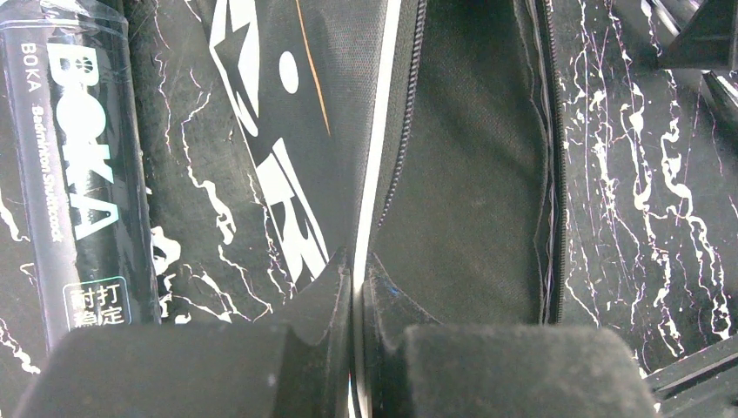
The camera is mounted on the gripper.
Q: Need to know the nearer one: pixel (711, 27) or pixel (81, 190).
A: It looks like pixel (81, 190) is nearer.
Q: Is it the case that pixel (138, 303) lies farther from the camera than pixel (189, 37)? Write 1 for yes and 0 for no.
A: 0
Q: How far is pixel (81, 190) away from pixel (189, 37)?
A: ~139 mm
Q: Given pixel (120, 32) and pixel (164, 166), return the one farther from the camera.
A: The farther one is pixel (164, 166).
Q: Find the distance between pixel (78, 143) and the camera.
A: Estimated at 231 mm.
